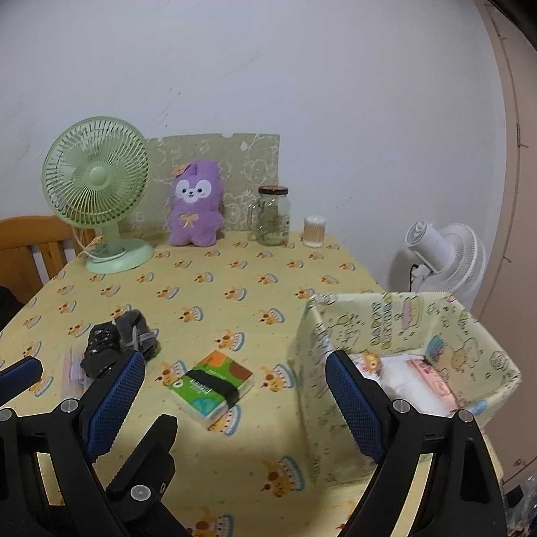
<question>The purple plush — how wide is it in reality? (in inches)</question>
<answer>4.7</answer>
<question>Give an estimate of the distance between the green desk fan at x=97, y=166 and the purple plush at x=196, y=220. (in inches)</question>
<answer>10.9</answer>
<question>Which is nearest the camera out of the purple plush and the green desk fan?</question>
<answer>green desk fan</answer>
